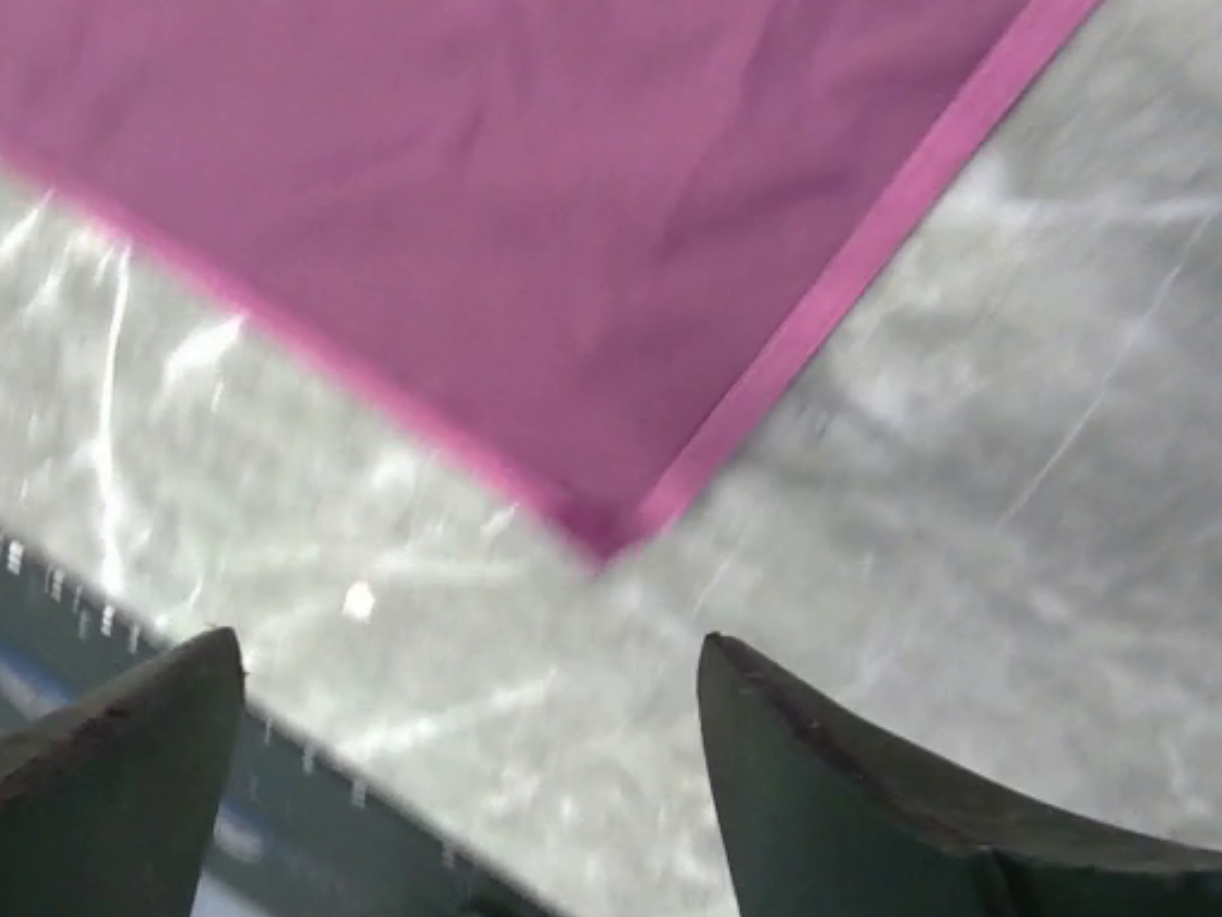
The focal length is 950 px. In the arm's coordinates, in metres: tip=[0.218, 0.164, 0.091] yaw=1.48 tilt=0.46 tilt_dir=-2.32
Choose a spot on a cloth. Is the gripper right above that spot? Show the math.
Cloth: pixel (567, 210)
Spot straight below the gripper: (607, 439)
Gap right in the image ≈ -0.011 m
Gap up in the image ≈ 0.048 m
Image right, in the arm's axes = (cos(yaw), sin(yaw)) = (cos(1.48), sin(1.48)) = (0.091, 0.996)
Image up, in the arm's axes = (-sin(yaw), cos(yaw)) = (-0.996, 0.091)
Move = gap right · image right + gap up · image up = -0.011 · (0.091, 0.996) + 0.048 · (-0.996, 0.091) = (-0.049, -0.007) m
New position = tip + move = (0.218, 0.164) + (-0.049, -0.007) = (0.169, 0.157) m
Length of the move = √((-0.049)² + (-0.007)²) = 0.049 m
Lined up (within 0.02 m)? 0.049 ≥ 0.02, so no
